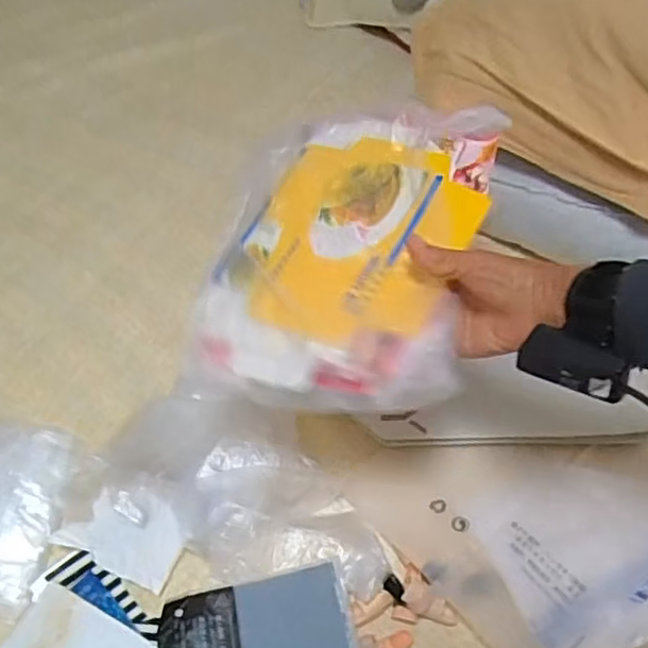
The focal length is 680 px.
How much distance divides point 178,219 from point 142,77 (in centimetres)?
25.5

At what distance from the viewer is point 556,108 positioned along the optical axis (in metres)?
0.755

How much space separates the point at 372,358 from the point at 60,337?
474 mm

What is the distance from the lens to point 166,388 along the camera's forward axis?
78.4cm

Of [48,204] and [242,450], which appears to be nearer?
[242,450]

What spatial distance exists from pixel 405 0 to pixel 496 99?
0.306 m

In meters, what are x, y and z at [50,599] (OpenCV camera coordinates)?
(-0.269, 0.271, 0.641)

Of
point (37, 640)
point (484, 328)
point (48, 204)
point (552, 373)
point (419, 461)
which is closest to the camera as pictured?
point (552, 373)

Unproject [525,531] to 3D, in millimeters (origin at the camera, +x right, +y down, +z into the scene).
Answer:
(196, 203, 650)

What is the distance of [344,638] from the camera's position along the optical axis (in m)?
0.619

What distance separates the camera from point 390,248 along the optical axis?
0.599 metres

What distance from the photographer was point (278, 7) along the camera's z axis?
1156mm

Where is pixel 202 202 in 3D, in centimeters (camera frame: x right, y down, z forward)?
(-16.6, -16.2, 94.5)

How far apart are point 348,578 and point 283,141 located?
0.428 metres

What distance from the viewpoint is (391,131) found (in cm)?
66.3

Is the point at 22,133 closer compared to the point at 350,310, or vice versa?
the point at 350,310

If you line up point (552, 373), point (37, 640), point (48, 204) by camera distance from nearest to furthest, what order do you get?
point (552, 373) < point (37, 640) < point (48, 204)

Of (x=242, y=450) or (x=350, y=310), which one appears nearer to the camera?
(x=350, y=310)

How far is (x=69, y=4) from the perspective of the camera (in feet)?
3.695

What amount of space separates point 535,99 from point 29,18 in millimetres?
806

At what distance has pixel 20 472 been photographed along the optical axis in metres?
0.708

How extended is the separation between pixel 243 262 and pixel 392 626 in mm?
369

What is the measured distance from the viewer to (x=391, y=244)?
60.1cm
